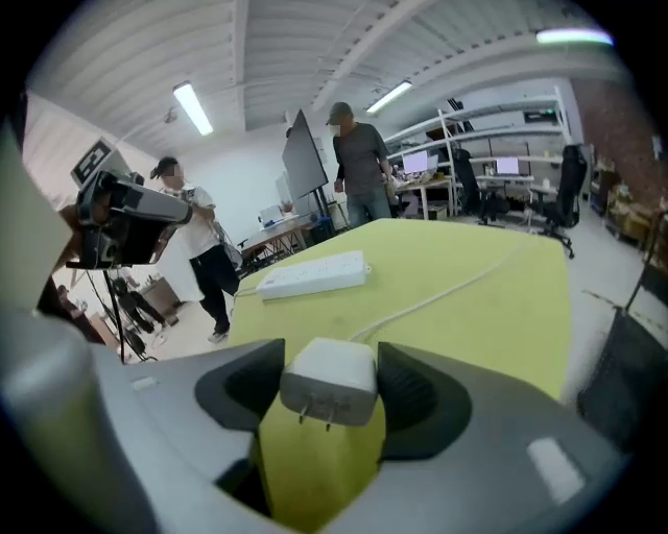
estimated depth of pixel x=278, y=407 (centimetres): 11
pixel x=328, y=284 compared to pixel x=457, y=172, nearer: pixel x=328, y=284
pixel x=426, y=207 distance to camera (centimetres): 209
